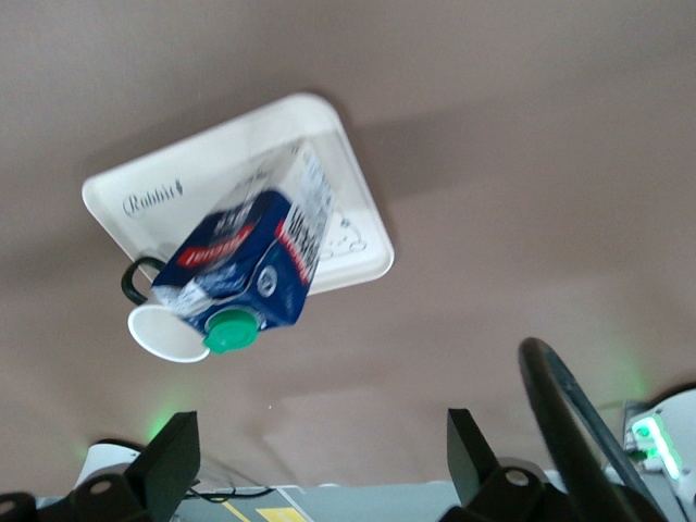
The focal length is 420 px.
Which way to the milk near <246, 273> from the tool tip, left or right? That's left.
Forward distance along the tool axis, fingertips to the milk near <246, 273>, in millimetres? 99 mm along the approach axis.
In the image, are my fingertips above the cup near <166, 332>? No.
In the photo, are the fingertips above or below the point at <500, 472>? In the photo, the fingertips are above the point at <500, 472>.
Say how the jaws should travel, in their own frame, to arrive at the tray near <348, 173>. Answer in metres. You'd move 0.011 m right, 0.118 m up and 0.271 m forward.
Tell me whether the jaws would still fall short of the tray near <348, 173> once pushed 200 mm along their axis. yes
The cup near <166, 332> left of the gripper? yes
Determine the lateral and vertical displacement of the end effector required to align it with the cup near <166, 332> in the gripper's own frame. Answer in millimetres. The sideways and vertical offset from the gripper's axis to the cup near <166, 332> is 211 mm left and 66 mm down.
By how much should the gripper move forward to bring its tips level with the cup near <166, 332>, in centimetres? The cup near <166, 332> is 34.7 cm ahead.
